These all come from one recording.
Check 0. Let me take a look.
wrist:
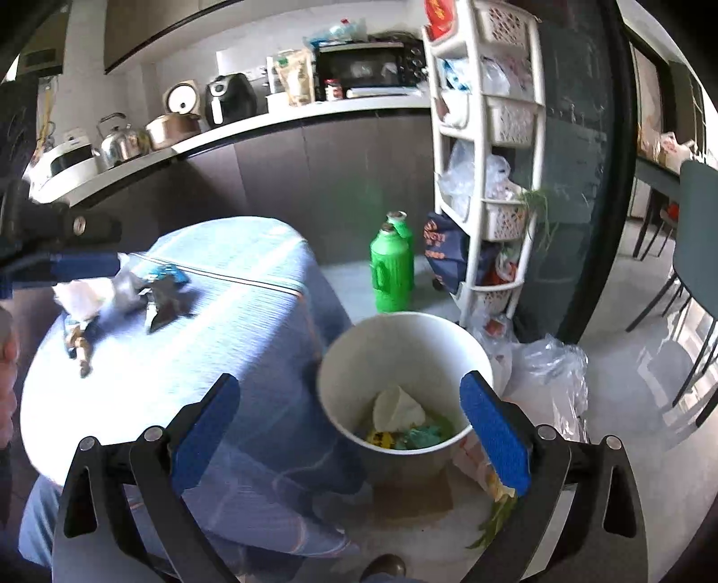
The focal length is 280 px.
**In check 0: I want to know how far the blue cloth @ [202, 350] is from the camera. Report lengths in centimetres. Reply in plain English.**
Depth: 21.6 centimeters.

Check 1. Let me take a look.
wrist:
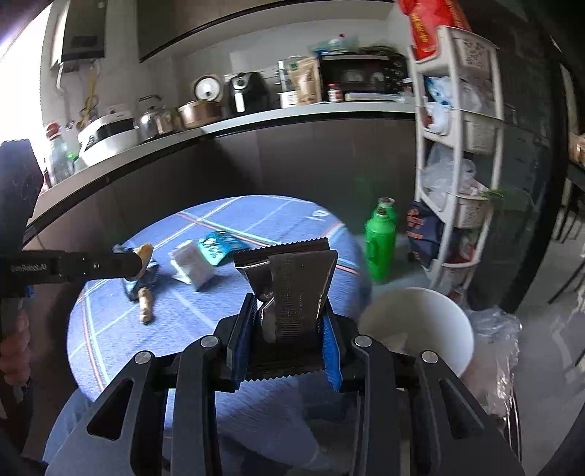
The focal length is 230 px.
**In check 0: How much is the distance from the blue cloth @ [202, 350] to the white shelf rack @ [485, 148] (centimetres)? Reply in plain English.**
70.2 centimeters or so.

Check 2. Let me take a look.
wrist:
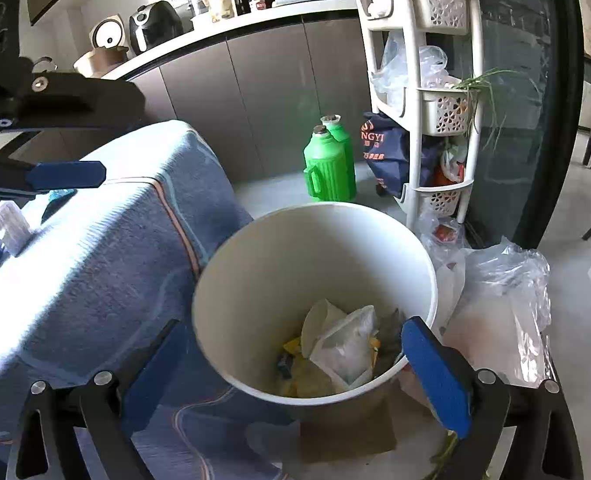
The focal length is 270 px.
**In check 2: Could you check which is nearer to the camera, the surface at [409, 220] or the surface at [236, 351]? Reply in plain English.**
The surface at [236, 351] is the nearer one.

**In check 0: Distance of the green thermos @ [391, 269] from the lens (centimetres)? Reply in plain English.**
Roughly 91.8 centimeters from the viewpoint.

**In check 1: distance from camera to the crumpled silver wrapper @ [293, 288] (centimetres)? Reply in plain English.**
Looks like 10.5 centimeters.

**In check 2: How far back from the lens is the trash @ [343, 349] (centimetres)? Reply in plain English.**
24.1 centimeters or so.

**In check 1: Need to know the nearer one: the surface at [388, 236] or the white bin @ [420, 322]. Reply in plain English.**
The white bin @ [420, 322] is closer to the camera.

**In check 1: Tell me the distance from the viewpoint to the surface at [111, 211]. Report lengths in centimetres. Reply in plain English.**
Around 59.1 centimeters.

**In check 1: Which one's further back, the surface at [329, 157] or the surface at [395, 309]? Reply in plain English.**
The surface at [329, 157] is the farther one.

